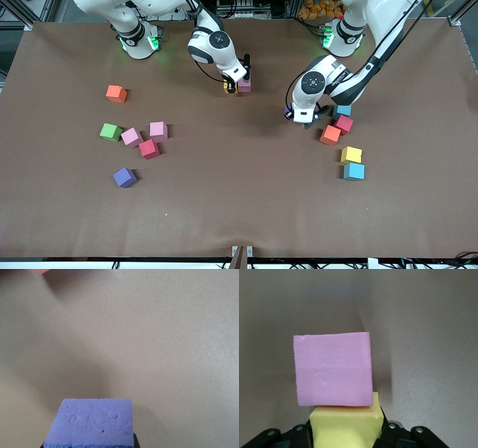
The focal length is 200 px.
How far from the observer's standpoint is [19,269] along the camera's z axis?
21.0 centimetres

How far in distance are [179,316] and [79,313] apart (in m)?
0.099

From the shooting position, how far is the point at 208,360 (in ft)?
0.677

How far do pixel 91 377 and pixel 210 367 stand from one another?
0.123 metres

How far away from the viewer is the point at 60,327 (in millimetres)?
216

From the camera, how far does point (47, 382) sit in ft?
0.756

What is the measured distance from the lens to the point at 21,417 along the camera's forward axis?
24.4cm

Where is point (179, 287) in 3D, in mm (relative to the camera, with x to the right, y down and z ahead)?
(55, -66, 197)

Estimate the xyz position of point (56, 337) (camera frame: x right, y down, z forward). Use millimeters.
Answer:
(-69, -23, 219)

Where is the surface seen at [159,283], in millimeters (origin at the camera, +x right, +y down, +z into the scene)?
(37, -70, 198)

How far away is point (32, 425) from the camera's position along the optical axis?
24.4 centimetres

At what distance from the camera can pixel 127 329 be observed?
209 mm

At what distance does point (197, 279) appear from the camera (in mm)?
194

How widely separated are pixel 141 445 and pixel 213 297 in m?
0.173

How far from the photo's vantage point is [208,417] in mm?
217

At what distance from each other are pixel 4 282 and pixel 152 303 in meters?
0.158

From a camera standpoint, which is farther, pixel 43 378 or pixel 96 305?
pixel 43 378

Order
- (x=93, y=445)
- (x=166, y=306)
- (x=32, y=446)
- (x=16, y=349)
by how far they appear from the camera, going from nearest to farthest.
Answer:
(x=93, y=445) → (x=166, y=306) → (x=16, y=349) → (x=32, y=446)

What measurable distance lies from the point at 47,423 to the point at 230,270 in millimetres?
249

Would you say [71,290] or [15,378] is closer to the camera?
[71,290]

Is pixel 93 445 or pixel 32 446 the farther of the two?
pixel 32 446

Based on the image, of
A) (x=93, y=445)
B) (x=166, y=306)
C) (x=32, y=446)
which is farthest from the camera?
(x=32, y=446)

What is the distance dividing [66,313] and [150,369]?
105 millimetres
